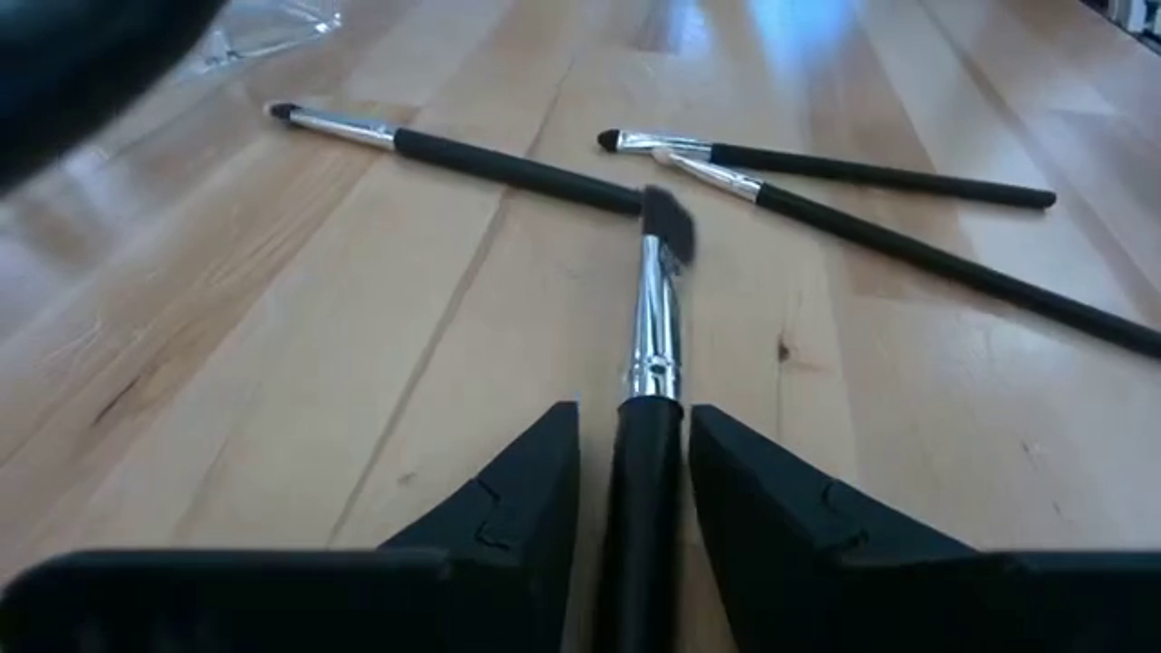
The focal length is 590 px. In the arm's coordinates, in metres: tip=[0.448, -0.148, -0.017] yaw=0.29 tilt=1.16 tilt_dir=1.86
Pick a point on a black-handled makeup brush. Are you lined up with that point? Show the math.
Black-handled makeup brush: pixel (652, 345)
Spot straight below the gripper: (639, 435)
Gap right in the image: about 0.004 m
Gap up in the image: about 0.023 m
Image right, in the arm's axes = (cos(yaw), sin(yaw)) = (cos(0.29), sin(0.29)) = (0.958, 0.286)
Image up, in the arm's axes = (-sin(yaw), cos(yaw)) = (-0.286, 0.958)
Move = gap right * image right + gap up * image up = 0.004 * (0.958, 0.286) + 0.023 * (-0.286, 0.958) = (-0.003, 0.023) m
Goal = tip + move = (0.448, -0.148) + (-0.003, 0.023) = (0.445, -0.125) m
Distance to move = sqrt((-0.003)^2 + 0.023^2) = 0.023 m
Lined up (within 0.02 m)? 0.023 >= 0.02, so no
